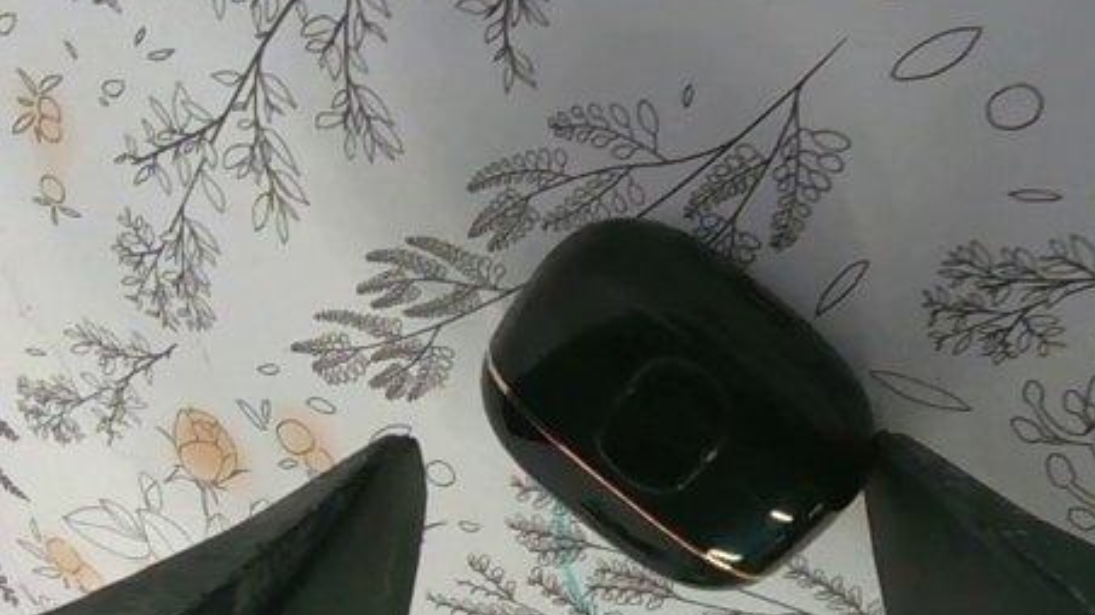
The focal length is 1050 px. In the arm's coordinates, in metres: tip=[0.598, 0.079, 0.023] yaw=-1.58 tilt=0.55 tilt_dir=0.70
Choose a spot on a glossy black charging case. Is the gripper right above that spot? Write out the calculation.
Glossy black charging case: pixel (672, 398)
Where the gripper would land: (643, 460)
Gap right in the image: about 0.007 m
Gap up in the image: about 0.015 m
Image right, in the arm's axes = (cos(yaw), sin(yaw)) = (cos(-1.58), sin(-1.58)) = (-0.009, -1.000)
Image up, in the arm's axes = (-sin(yaw), cos(yaw)) = (1.000, -0.009)
Move = gap right * image right + gap up * image up = 0.007 * (-0.009, -1.000) + 0.015 * (1.000, -0.009) = (0.015, -0.007) m
Goal = tip + move = (0.598, 0.079) + (0.015, -0.007) = (0.613, 0.072) m
Length of the move = sqrt(0.015^2 + (-0.007)^2) = 0.017 m
Lined up (within 0.02 m)? 0.017 < 0.02, so yes
